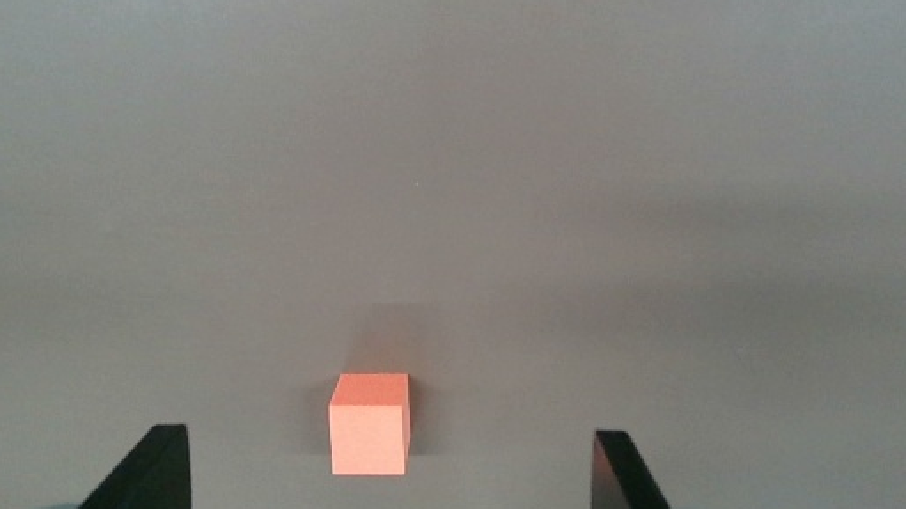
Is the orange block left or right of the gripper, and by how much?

left: 4.5 cm

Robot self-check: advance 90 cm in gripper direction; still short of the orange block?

no

